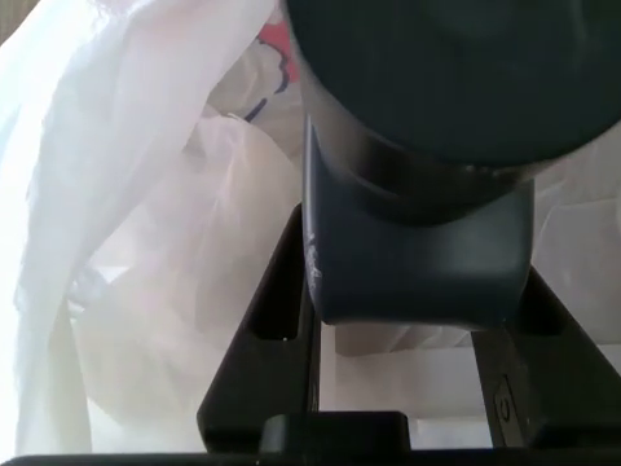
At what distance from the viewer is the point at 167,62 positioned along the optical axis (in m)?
0.117

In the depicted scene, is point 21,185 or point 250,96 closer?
point 21,185

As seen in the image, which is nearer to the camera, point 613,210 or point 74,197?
point 74,197

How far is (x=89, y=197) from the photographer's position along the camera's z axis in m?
0.110

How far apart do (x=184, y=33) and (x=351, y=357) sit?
0.387ft

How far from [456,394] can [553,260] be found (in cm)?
6.4

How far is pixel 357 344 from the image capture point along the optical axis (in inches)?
6.17

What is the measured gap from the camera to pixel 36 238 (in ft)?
0.334

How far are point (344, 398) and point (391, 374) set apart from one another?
0.75 inches

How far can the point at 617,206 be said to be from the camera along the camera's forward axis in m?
0.157

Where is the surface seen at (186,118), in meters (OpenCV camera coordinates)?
(-0.034, -0.032, 0.124)

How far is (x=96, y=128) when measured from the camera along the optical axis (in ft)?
0.358

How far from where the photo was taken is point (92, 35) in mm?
104

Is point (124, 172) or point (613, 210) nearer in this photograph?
point (124, 172)

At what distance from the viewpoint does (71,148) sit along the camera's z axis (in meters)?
0.105

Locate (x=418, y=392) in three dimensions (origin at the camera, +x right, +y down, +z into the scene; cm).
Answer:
(3.9, 5.8, 15.1)

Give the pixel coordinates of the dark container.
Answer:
(481, 89)

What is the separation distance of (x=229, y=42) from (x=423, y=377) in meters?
0.128
